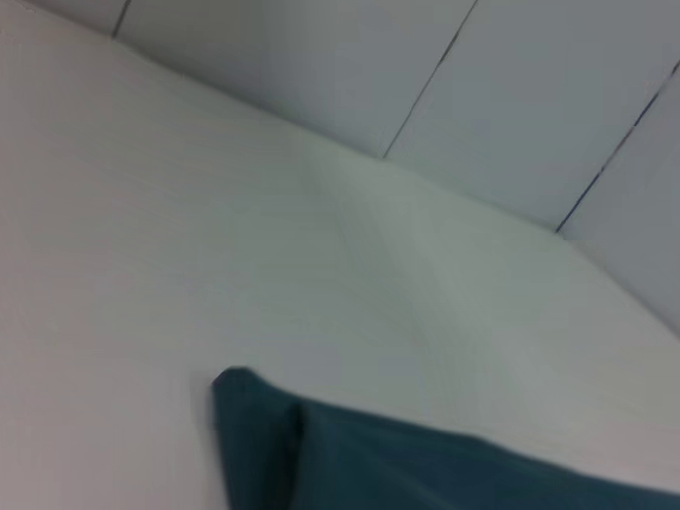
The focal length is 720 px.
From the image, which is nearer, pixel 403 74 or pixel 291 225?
pixel 291 225

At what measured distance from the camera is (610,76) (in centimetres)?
109.4

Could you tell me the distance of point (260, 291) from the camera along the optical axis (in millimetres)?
484

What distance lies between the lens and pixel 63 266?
0.390 metres

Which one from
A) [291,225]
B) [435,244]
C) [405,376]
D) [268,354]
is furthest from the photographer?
[435,244]

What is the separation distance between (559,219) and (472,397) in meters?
0.775

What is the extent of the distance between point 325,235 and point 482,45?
0.484 metres

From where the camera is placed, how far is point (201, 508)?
11.50 inches

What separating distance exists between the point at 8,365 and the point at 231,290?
0.571 ft

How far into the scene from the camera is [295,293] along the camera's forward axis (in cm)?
50.9

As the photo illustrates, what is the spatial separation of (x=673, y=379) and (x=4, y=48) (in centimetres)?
76.1

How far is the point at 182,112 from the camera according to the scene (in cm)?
73.3

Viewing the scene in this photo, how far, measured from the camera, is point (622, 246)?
1139mm

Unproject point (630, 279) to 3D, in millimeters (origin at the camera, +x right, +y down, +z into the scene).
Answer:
(440, 38, 1115)

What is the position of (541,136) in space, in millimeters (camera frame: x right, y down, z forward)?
(304, -180, 1108)

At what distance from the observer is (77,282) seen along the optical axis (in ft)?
1.262

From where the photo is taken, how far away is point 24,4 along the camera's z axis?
762mm

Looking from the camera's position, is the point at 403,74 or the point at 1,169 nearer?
the point at 1,169

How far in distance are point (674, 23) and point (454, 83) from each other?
35.5 cm

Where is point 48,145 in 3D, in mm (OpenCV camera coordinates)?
(-204, -77, 508)

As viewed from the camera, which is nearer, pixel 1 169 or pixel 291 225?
pixel 1 169

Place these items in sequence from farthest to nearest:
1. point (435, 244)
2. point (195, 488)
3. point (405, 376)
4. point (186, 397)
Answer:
1. point (435, 244)
2. point (405, 376)
3. point (186, 397)
4. point (195, 488)

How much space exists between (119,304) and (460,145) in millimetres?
761
